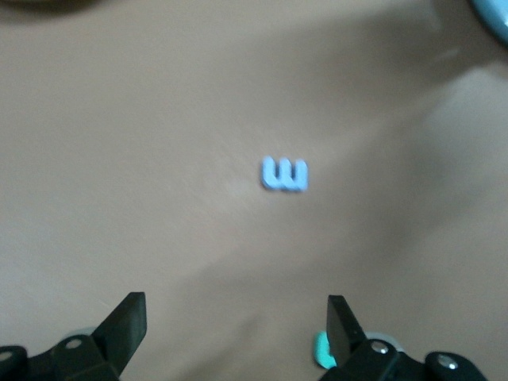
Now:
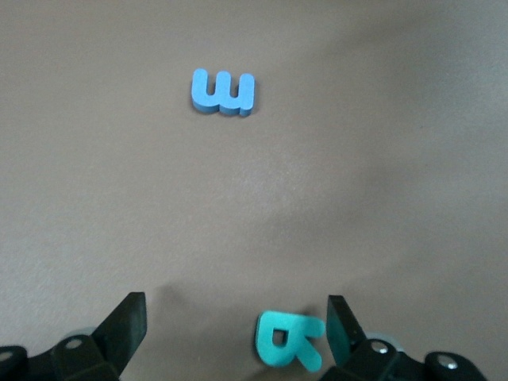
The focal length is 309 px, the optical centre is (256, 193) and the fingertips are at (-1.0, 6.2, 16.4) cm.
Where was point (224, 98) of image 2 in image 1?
[288, 183]
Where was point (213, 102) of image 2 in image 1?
[279, 185]
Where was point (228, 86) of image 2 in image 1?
[290, 173]
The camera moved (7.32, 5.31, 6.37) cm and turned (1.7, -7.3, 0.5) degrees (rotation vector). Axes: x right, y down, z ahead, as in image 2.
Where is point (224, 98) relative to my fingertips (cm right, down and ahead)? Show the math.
Same point in image 1: (288, 183)
Lens distortion: small
With the camera's turn undone = (288, 183) rotated by (-1.7, 7.3, -0.5) degrees = (328, 192)
Disparity in x = 328 − 224 = 104 px
Pixels from centre = 328 − 256 = 72 px
Depth = (focal length × move right − pixels from centre × move ahead) ÷ disparity = (309 × 7.32 − 72 × 6.37) ÷ 104 = (2261.88 − 458.64) ÷ 104 = 1803.24 ÷ 104 = 17.3 cm
Right of the camera = (x − centre x) × depth ÷ focal length = (224 − 256) × 17.3 ÷ 309 = -1.8 cm
Down from the camera = (y − centre y) × depth ÷ focal length = (98 − 193) × 17.3 ÷ 309 = -5.3 cm
Offset = (right, down, depth) − fingertips = (-1.8, -5.3, 17.3) − (-1.0, 6.2, 16.4) = (-0.8, -11.5, 0.9) cm
Between the fingers? no
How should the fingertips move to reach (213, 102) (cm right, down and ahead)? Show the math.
Same point in image 1: (279, 185)
Lens distortion: small
With the camera's turn undone = (279, 185) rotated by (-1.7, 7.3, -0.5) degrees = (319, 194)
Disparity in x = 319 − 213 = 106 px
Pixels from centre = 319 − 256 = 63 px
Depth = (focal length × move right − pixels from centre × move ahead) ÷ disparity = (309 × 7.32 − 63 × 6.37) ÷ 106 = (2261.88 − 401.31) ÷ 106 = 1860.57 ÷ 106 = 17.6 cm
Right of the camera = (x − centre x) × depth ÷ focal length = (213 − 256) × 17.6 ÷ 309 = -2.4 cm
Down from the camera = (y − centre y) × depth ÷ focal length = (102 − 193) × 17.6 ÷ 309 = -5.2 cm
Offset = (right, down, depth) − fingertips = (-2.4, -5.2, 17.6) − (-1.0, 6.2, 16.4) = (-1.4, -11.4, 1.2) cm
Between the fingers? no
